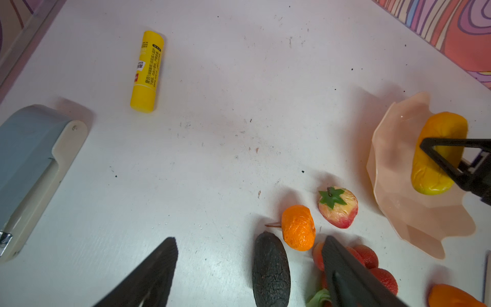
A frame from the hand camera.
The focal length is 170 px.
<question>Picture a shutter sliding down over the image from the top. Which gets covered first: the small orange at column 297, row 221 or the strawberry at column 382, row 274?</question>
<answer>The small orange.</answer>
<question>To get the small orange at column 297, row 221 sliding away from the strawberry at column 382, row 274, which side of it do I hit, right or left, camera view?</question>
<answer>Right.</answer>
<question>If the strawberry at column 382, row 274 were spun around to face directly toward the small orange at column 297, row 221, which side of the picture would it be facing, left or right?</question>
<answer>Left.</answer>
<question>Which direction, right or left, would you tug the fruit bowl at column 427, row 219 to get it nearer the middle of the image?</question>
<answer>Left.</answer>
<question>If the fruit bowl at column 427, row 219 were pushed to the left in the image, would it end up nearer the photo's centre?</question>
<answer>Yes.</answer>
